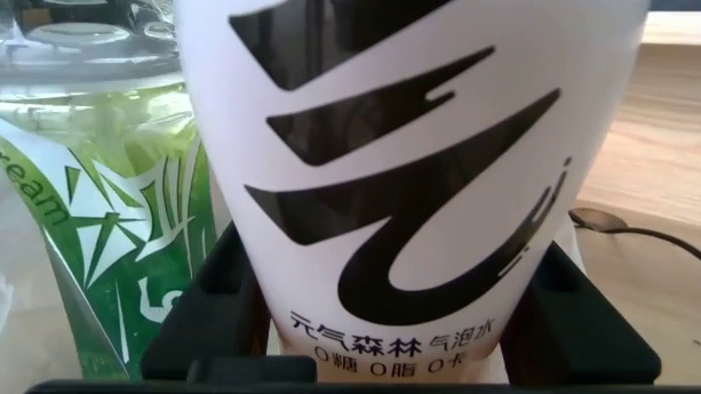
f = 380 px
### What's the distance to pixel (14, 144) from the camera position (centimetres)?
10.3 centimetres

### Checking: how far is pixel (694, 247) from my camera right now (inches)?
12.2 inches

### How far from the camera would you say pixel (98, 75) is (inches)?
3.9 inches

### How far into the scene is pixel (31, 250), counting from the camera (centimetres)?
18.8 centimetres

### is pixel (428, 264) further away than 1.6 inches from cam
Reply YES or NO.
YES

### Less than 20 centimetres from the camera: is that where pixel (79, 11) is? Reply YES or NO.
YES

